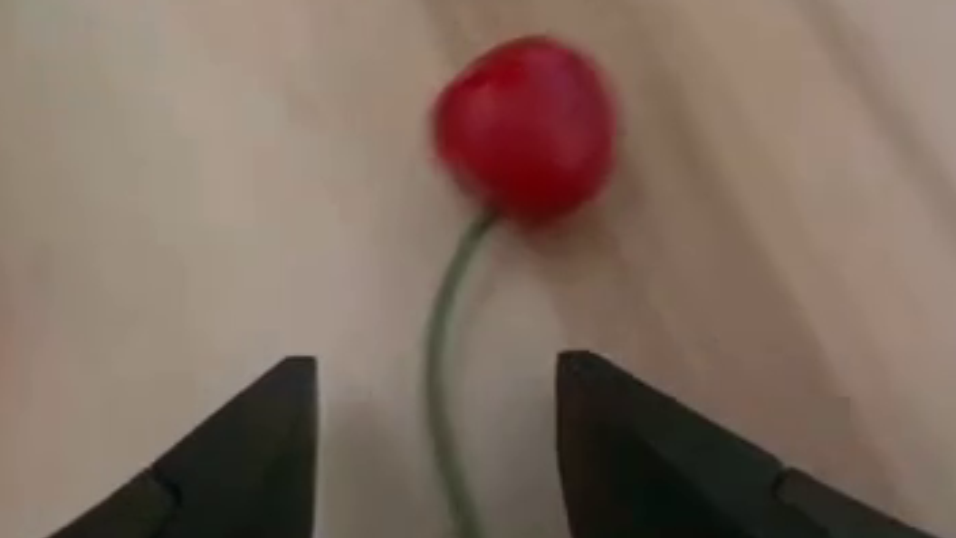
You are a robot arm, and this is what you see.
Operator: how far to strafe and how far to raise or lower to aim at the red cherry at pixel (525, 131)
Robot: Translate 8 mm to the right and 31 mm up.
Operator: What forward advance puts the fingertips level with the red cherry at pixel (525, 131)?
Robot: Looks like 9 mm.
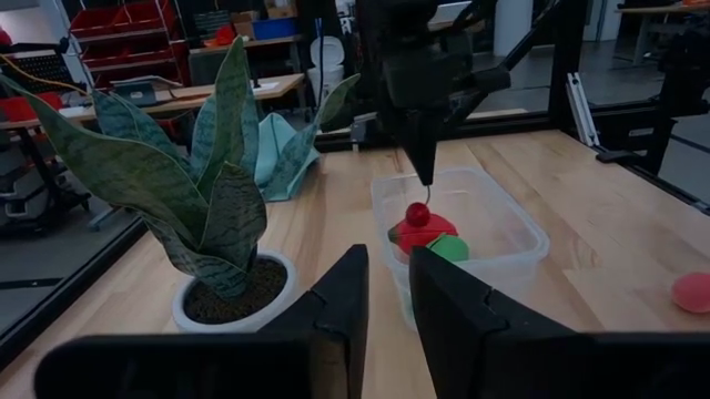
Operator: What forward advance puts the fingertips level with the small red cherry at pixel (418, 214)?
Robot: Looks like 258 mm.
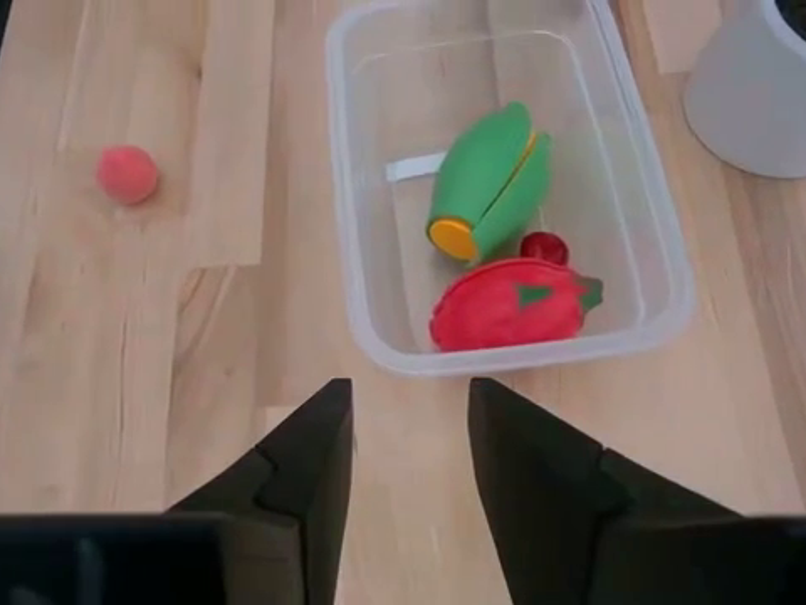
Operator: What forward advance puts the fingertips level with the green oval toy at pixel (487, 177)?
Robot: Looks like 158 mm.
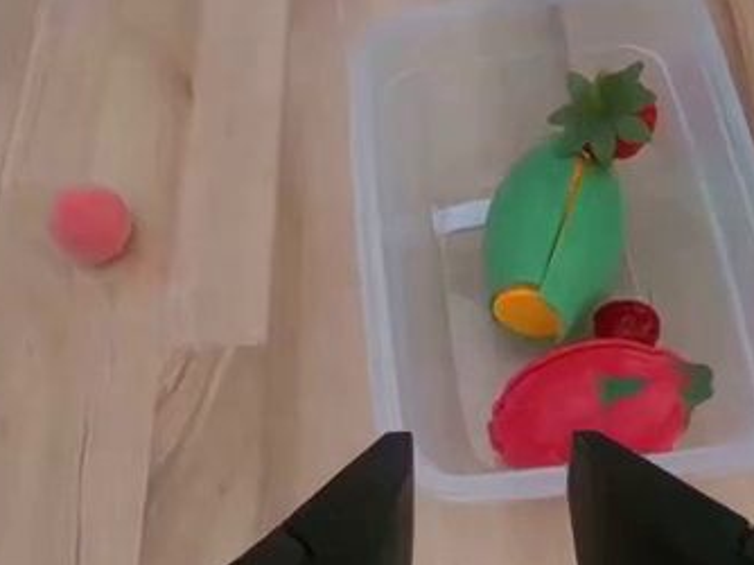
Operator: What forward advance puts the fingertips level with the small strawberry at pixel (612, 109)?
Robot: Looks like 182 mm.
